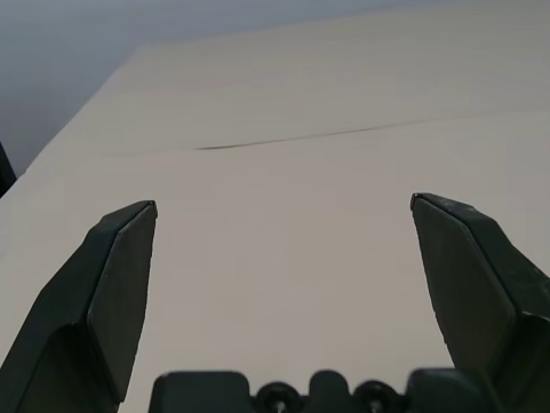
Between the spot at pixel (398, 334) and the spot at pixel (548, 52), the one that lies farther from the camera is the spot at pixel (548, 52).
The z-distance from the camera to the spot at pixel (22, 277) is 29.9 cm.
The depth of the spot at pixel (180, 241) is 31.5 cm.
